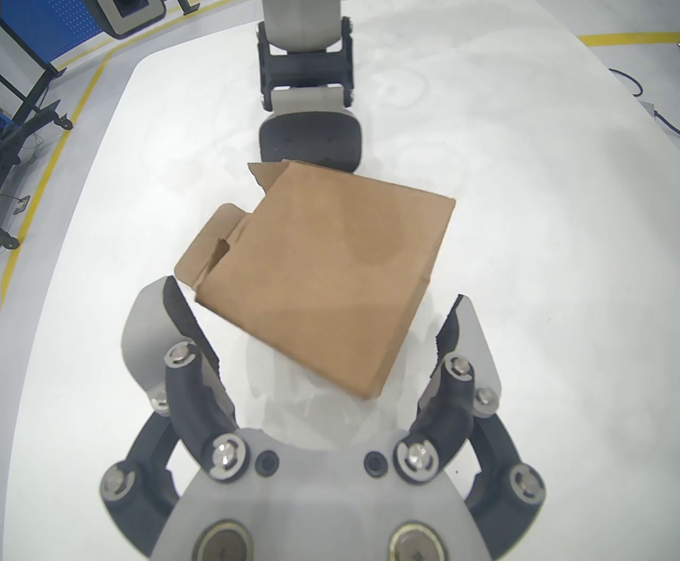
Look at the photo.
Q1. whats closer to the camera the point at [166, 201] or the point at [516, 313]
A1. It's the point at [516, 313].

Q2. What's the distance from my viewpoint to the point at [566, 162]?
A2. The camera is 19.3 centimetres from the point at [566, 162].

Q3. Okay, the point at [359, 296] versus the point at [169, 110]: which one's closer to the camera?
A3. I'd say the point at [359, 296].

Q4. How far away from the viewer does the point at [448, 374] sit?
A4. I'd estimate 7.9 centimetres.

